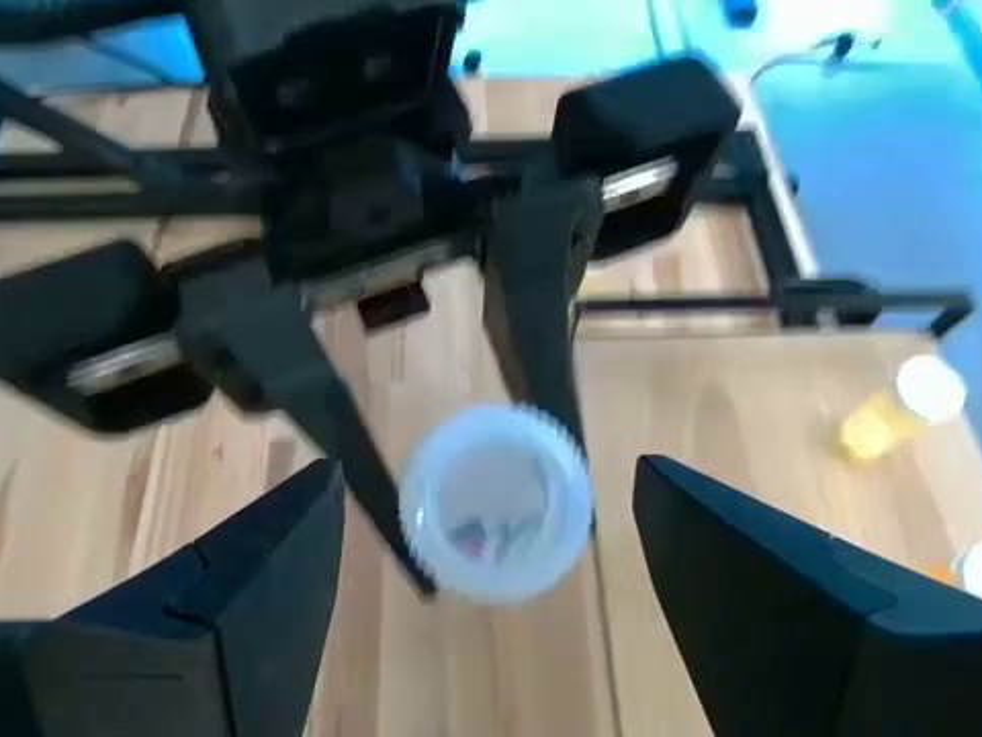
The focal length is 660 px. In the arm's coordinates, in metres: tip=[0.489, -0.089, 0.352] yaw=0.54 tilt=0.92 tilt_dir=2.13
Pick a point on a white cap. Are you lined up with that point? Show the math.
White cap: pixel (498, 482)
Going straight down, the gripper lands at: (495, 509)
Gap right in the picture ≈ 0.000 m
Gap up in the picture ≈ 0.004 m
Picture right, in the arm's axes = (cos(yaw), sin(yaw)) = (cos(0.54), sin(0.54)) = (0.858, 0.514)
Picture up, in the arm's axes = (-sin(yaw), cos(yaw)) = (-0.514, 0.858)
Move = gap right × picture right + gap up × picture up = 0.000 × (0.858, 0.514) + 0.004 × (-0.514, 0.858) = (-0.002, 0.003) m
Target = tip + move = (0.489, -0.089) + (-0.002, 0.003) = (0.487, -0.086) m
Distance to move = √((-0.002)² + 0.003²) = 0.004 m
Lined up (within 0.02 m)? 0.004 < 0.02, so yes
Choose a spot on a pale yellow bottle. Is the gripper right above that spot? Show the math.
Pale yellow bottle: pixel (921, 400)
Going straight down, the gripper lands at: (495, 509)
Gap right in the picture ≈ 0.191 m
Gap up in the picture ≈ 0.095 m
Picture right, in the arm's axes = (cos(yaw), sin(yaw)) = (cos(0.54), sin(0.54)) = (0.858, 0.514)
Picture up, in the arm's axes = (-sin(yaw), cos(yaw)) = (-0.514, 0.858)
Move = gap right × picture right + gap up × picture up = 0.191 × (0.858, 0.514) + 0.095 × (-0.514, 0.858) = (0.115, 0.180) m
Target = tip + move = (0.489, -0.089) + (0.115, 0.180) = (0.604, 0.091) m
Distance to move = √(0.115² + 0.180²) = 0.214 m
Lined up (within 0.02 m)? 0.214 ≥ 0.02, so no
